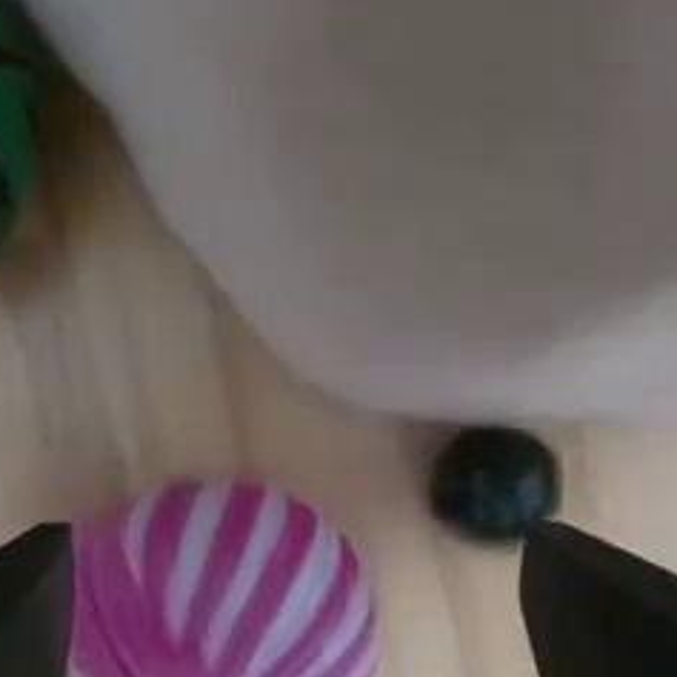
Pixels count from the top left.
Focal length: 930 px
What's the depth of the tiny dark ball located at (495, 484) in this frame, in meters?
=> Maybe 0.169 meters.
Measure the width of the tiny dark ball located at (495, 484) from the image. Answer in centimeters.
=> Around 2.4 centimeters, I'd say.
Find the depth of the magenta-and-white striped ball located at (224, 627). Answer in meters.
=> The magenta-and-white striped ball located at (224, 627) sits about 0.144 meters away.
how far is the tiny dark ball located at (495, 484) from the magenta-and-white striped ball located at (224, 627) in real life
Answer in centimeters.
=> Best guess: 5.9 centimeters.
